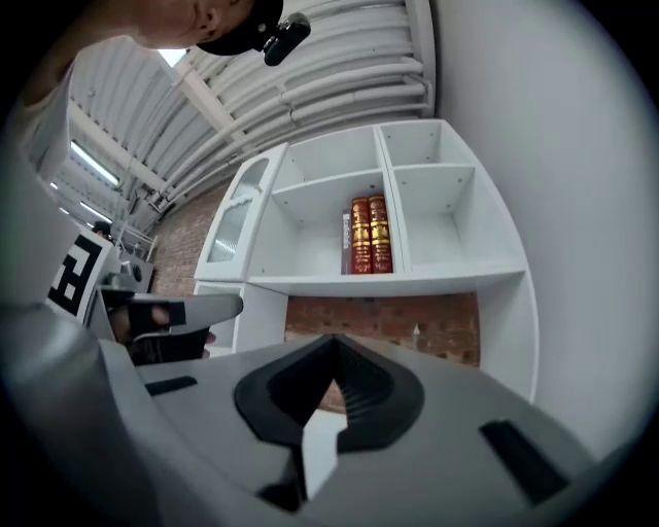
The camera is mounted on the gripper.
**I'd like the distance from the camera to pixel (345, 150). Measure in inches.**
Looks like 24.5 in.

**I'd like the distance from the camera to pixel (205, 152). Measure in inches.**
Looks like 43.8 in.

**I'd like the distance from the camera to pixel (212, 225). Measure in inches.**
Looks like 21.6 in.

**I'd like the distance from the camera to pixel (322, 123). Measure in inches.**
Looks like 38.2 in.

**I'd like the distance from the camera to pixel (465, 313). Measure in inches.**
Looks like 17.6 in.

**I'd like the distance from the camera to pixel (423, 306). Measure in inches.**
Looks like 20.0 in.

